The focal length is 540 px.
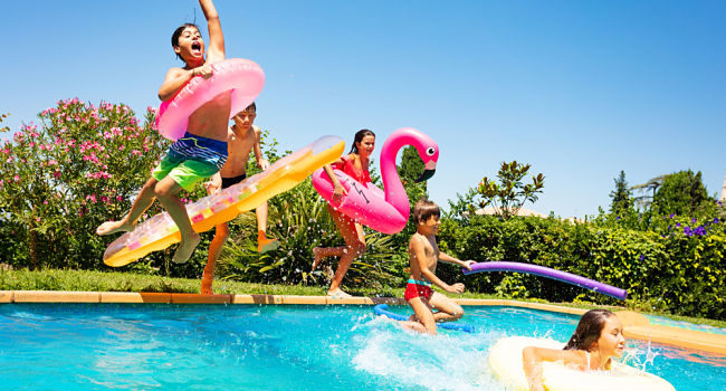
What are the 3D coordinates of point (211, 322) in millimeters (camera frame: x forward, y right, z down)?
(5422, -1510, 1265)

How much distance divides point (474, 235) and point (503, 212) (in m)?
5.26

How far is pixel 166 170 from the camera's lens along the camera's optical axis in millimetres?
4246

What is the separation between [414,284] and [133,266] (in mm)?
6216

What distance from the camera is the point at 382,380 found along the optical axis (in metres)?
3.76

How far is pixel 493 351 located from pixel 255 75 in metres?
2.70

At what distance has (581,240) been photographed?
9898 millimetres

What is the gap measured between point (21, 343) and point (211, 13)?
2767 millimetres

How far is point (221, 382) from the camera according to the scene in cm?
342

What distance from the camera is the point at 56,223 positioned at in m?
9.34

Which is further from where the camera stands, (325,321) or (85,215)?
(85,215)

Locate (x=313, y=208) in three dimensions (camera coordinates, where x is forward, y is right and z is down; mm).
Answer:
(9555, -874, 226)

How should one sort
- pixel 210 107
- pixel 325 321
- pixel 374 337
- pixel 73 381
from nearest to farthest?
1. pixel 73 381
2. pixel 210 107
3. pixel 374 337
4. pixel 325 321

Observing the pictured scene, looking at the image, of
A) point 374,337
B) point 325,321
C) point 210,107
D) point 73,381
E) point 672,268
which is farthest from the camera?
point 672,268

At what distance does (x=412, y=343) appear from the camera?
5.02 meters

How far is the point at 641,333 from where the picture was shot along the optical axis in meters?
6.70

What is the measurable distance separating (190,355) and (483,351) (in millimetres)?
2527

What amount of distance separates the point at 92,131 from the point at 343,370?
7.91 metres

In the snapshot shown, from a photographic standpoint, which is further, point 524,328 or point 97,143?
point 97,143

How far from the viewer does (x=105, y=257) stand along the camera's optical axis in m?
5.30

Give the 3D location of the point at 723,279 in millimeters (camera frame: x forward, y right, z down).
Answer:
(8766, 5810, 1360)

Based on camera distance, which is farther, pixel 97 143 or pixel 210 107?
pixel 97 143

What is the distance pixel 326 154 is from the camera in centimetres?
521
